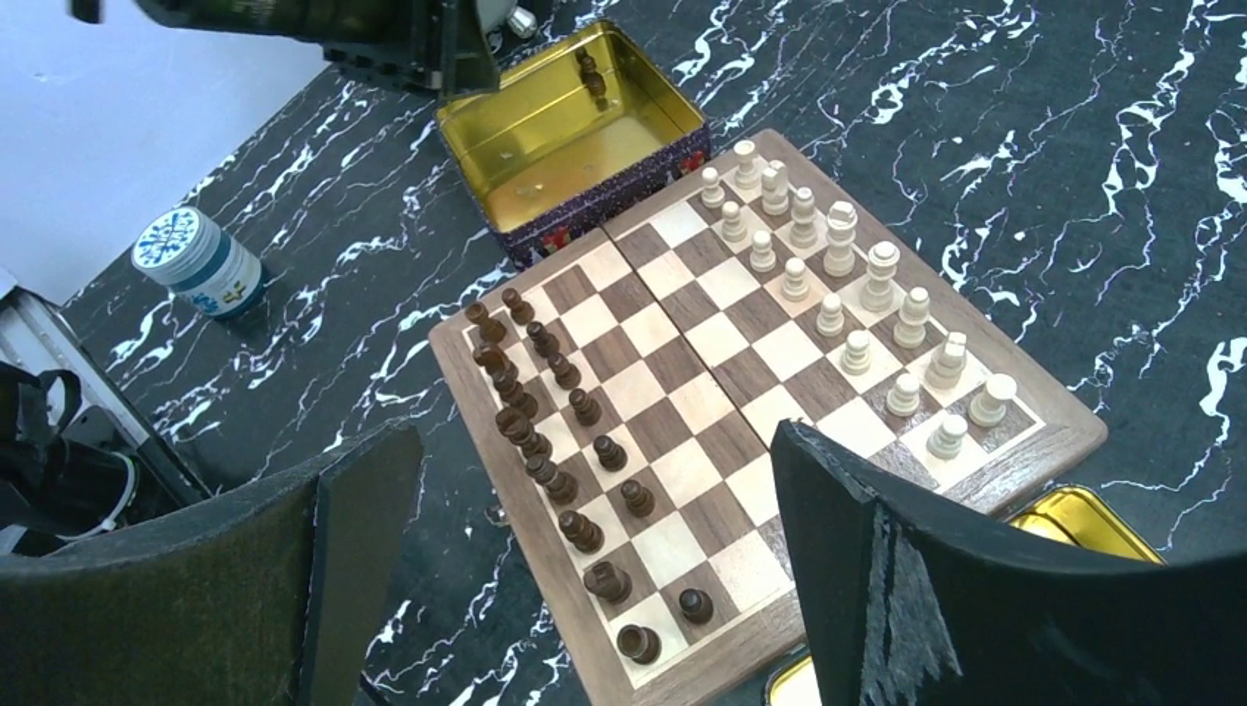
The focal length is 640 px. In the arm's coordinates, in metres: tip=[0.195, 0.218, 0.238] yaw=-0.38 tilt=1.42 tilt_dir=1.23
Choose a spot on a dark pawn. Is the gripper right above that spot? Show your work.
Dark pawn: at (694, 599)
Going straight down, the gripper lands at: (713, 594)
Gap right in the picture ≈ -0.006 m
Gap up in the picture ≈ -0.007 m
Picture right, in the arm's axes = (cos(yaw), sin(yaw)) = (cos(-0.38), sin(-0.38)) = (0.929, -0.371)
Picture up, in the arm's axes = (-sin(yaw), cos(yaw)) = (0.371, 0.929)
Move = gap right × picture right + gap up × picture up = -0.006 × (0.929, -0.371) + (-0.007) × (0.371, 0.929) = (-0.008, -0.004) m
Target = tip + move = (0.195, 0.218) + (-0.008, -0.004) = (0.187, 0.214) m
Length of the move = √((-0.008)² + (-0.004)²) = 0.009 m
Lined up (within 0.02 m)? 0.009 < 0.02, so yes
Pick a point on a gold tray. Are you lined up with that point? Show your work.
Gold tray: at (547, 136)
Going straight down, the gripper lands at: (713, 594)
Gap right in the picture ≈ -0.111 m
Gap up in the picture ≈ 0.379 m
Picture right, in the arm's axes = (cos(yaw), sin(yaw)) = (cos(-0.38), sin(-0.38)) = (0.929, -0.371)
Picture up, in the arm's axes = (-sin(yaw), cos(yaw)) = (0.371, 0.929)
Move = gap right × picture right + gap up × picture up = -0.111 × (0.929, -0.371) + 0.379 × (0.371, 0.929) = (0.037, 0.393) m
Target = tip + move = (0.195, 0.218) + (0.037, 0.393) = (0.232, 0.611) m
Length of the move = √(0.037² + 0.393²) = 0.395 m
Lined up (within 0.02 m)? 0.395 ≥ 0.02, so no
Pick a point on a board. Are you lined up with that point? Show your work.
Board: at (685, 339)
Going straight down, the gripper lands at: (713, 594)
Gap right in the picture ≈ -0.004 m
Gap up in the picture ≈ 0.148 m
Picture right, in the arm's axes = (cos(yaw), sin(yaw)) = (cos(-0.38), sin(-0.38)) = (0.929, -0.371)
Picture up, in the arm's axes = (-sin(yaw), cos(yaw)) = (0.371, 0.929)
Move = gap right × picture right + gap up × picture up = -0.004 × (0.929, -0.371) + 0.148 × (0.371, 0.929) = (0.051, 0.139) m
Target = tip + move = (0.195, 0.218) + (0.051, 0.139) = (0.246, 0.357) m
Length of the move = √(0.051² + 0.139²) = 0.148 m
Lined up (within 0.02 m)? 0.148 ≥ 0.02, so no
